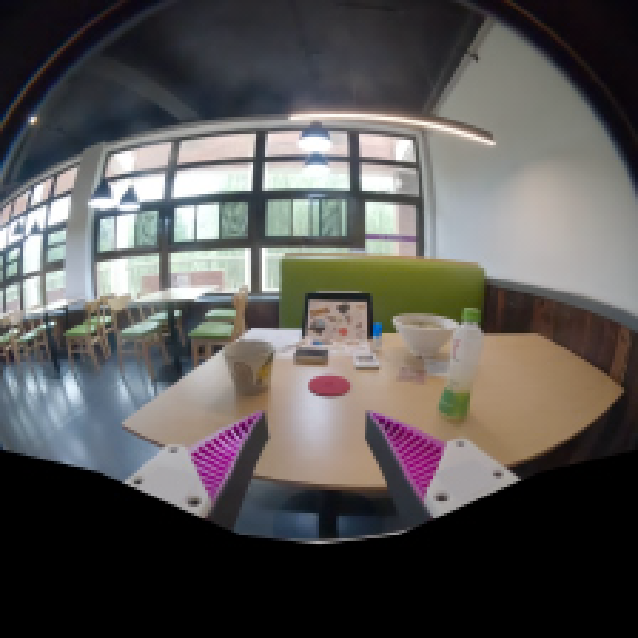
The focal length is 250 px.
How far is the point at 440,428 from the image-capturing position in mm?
337

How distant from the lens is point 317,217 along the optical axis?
3097 millimetres

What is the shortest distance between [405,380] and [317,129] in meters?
2.077

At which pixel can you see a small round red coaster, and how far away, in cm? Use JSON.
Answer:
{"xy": [331, 383], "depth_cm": 52.0}

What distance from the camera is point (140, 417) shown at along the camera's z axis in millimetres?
334

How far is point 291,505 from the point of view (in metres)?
0.944

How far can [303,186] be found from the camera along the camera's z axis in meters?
2.981

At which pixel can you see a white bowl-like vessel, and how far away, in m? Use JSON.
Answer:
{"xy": [422, 337], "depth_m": 0.597}

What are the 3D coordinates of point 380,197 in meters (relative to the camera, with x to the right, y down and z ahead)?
(0.824, -1.623, 3.029)

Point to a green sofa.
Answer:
[365,289]

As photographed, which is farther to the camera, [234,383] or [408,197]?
[408,197]

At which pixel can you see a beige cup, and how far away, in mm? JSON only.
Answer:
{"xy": [252, 363], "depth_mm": 437}

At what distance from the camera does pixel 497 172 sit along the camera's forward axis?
4.192 ft

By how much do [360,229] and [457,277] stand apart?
2.035 m

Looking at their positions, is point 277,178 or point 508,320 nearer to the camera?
point 508,320

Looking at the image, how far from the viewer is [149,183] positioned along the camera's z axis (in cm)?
258.1

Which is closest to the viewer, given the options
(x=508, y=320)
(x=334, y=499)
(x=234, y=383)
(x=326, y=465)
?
(x=326, y=465)

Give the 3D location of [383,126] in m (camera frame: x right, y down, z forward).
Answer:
(0.877, -2.630, 2.578)

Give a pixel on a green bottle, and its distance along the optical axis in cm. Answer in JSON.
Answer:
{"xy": [459, 371], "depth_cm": 34.6}

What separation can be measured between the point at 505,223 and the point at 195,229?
352.4 centimetres

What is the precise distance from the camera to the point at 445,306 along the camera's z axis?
54.29 inches

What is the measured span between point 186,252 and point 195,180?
40.80 inches

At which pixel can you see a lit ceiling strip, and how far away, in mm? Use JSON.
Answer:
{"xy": [391, 118], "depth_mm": 930}
